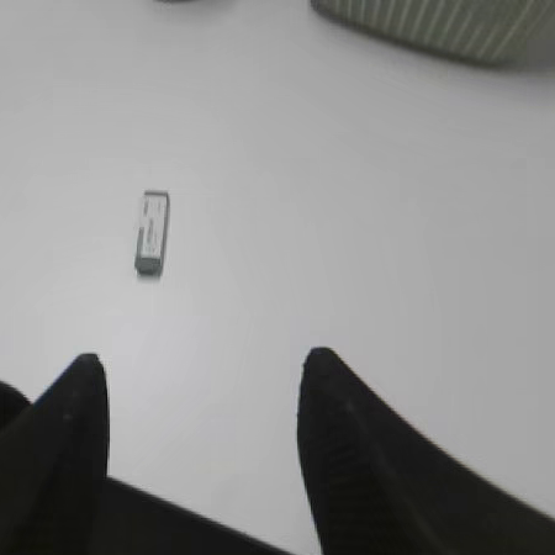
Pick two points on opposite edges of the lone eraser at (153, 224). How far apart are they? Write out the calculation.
Physical size ≈ 5.4 cm
Endpoints: (147, 275), (157, 192)
Apparent size = sqrt((157 - 147)^2 + (275 - 192)^2) = 84 px
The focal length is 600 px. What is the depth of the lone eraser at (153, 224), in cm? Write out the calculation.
Depth = focal length * physical size / apparent size = 600 * 5.4 / 84 = 38.6 cm
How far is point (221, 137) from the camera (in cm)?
41.4
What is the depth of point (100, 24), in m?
0.459
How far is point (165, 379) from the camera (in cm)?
33.3
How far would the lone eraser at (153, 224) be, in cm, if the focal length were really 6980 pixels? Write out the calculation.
Depth = focal length * physical size / apparent size = 6980 * 5.4 / 84 = 448.7 cm
